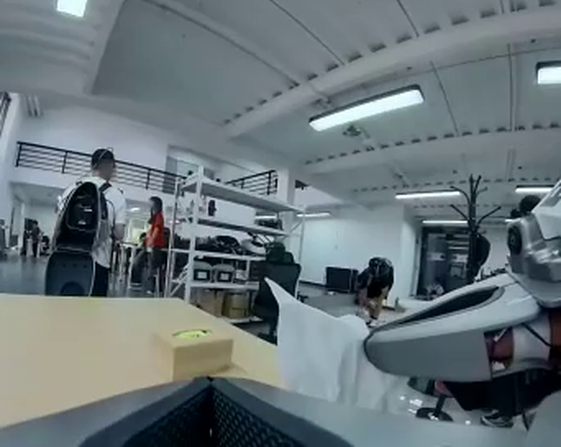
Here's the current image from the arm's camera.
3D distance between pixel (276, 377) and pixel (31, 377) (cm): 51
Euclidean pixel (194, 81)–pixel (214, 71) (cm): 28
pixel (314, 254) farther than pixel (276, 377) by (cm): 560
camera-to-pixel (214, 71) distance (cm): 231
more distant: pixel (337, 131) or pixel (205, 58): pixel (337, 131)
